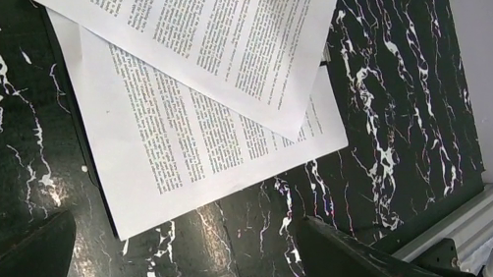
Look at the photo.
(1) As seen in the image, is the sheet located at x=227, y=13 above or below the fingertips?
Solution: above
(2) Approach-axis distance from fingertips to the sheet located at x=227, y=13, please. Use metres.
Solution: 0.290 metres
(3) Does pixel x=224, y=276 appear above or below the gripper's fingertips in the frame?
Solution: below
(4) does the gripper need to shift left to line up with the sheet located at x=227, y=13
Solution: nope
